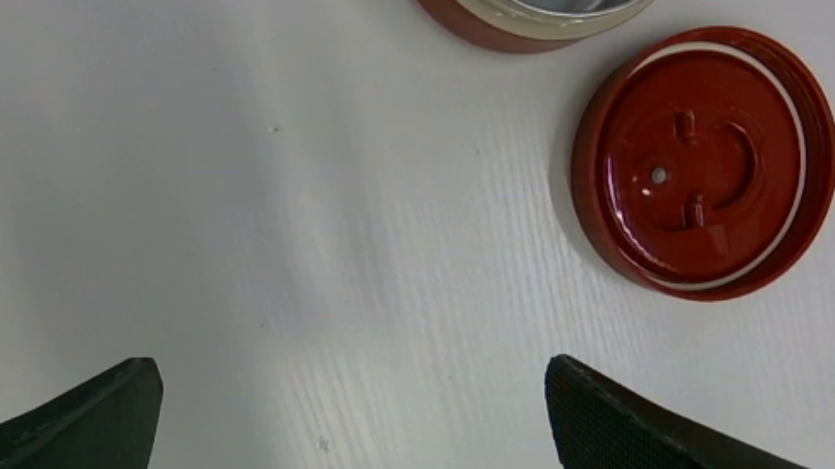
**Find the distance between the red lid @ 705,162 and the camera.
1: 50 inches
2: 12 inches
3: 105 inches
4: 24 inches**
2

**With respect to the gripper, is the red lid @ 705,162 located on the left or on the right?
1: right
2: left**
1

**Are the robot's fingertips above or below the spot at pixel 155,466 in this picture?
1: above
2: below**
1

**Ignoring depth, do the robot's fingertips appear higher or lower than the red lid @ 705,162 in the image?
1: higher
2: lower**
2

